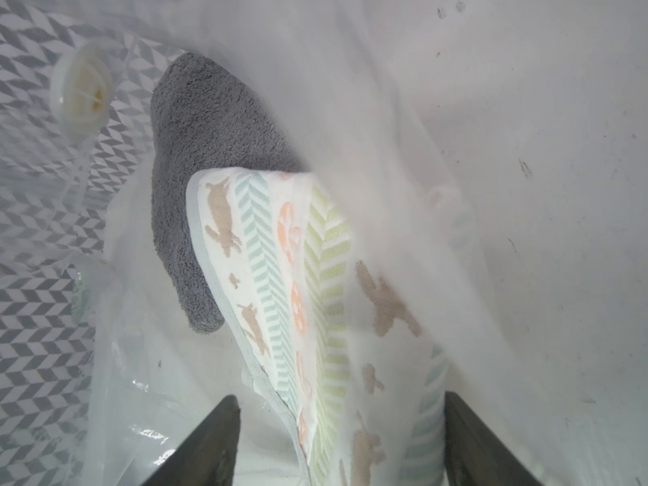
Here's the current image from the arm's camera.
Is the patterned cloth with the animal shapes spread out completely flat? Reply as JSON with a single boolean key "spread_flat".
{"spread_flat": false}
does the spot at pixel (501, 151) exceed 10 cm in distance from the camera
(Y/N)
Y.
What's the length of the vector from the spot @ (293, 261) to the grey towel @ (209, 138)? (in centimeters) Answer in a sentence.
I get 13.1 cm.
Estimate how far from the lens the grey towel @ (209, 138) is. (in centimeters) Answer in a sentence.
I'd say 20.2 cm.
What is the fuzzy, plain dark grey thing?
A grey towel or cloth
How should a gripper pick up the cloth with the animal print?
Pinch a loose fold of the fabric gently and lift it slowly, keeping clear of the clear plastic sheet.
